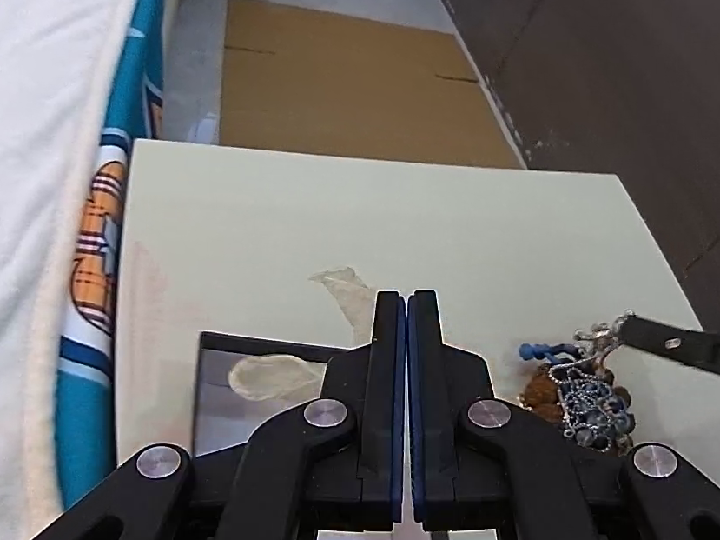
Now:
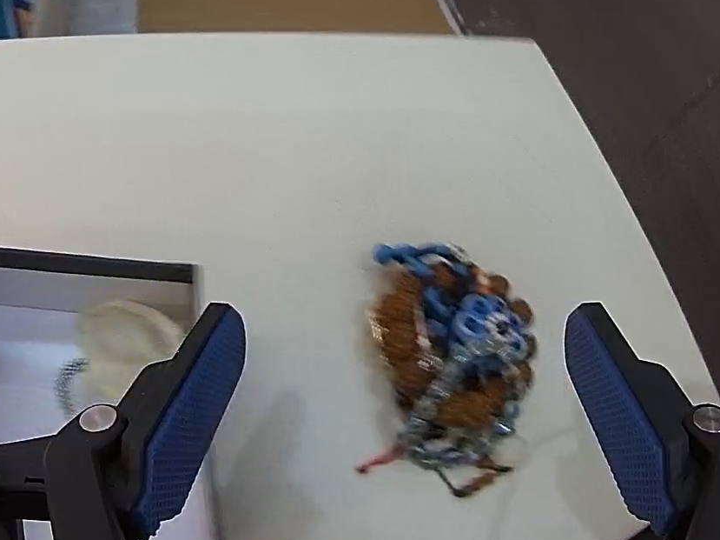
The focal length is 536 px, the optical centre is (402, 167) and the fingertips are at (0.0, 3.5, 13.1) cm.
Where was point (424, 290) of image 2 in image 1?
[559, 379]
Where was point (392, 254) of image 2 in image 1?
[532, 351]
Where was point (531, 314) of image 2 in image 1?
[630, 398]
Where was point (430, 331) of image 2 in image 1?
[569, 410]
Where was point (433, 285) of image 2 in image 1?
[565, 376]
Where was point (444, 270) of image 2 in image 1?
[572, 365]
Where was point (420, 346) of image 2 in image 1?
[565, 420]
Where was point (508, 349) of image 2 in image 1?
[619, 422]
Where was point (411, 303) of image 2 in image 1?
[553, 388]
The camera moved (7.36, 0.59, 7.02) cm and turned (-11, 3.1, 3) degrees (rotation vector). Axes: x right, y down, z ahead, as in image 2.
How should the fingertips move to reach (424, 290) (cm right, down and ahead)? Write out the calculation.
Same point in image 1: (559, 379)
Lens distortion: too large to triangulate
Depth ≈ 25.1 cm
Right of the camera = (x - centre x) * depth / focal length = (424 - 402) * 25.1 / 536 = 1.0 cm
Down from the camera = (y - centre y) * depth / focal length = (290 - 167) * 25.1 / 536 = 5.8 cm
Offset = (right, down, depth) - fingertips = (1.0, 5.8, 25.1) - (0.0, 3.5, 13.1) = (1.0, 2.3, 12.0) cm
Would closing now pinch that exact spot? no
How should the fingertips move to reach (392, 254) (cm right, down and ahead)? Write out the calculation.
Same point in image 1: (532, 351)
Lens distortion: too large to triangulate
Depth ≈ 26.4 cm
Right of the camera = (x - centre x) * depth / focal length = (392 - 402) * 26.4 / 536 = -0.5 cm
Down from the camera = (y - centre y) * depth / focal length = (254 - 167) * 26.4 / 536 = 4.3 cm
Offset = (right, down, depth) - fingertips = (-0.5, 4.3, 26.4) - (0.0, 3.5, 13.1) = (-0.5, 0.8, 13.3) cm
Would closing now pinch that exact spot? no
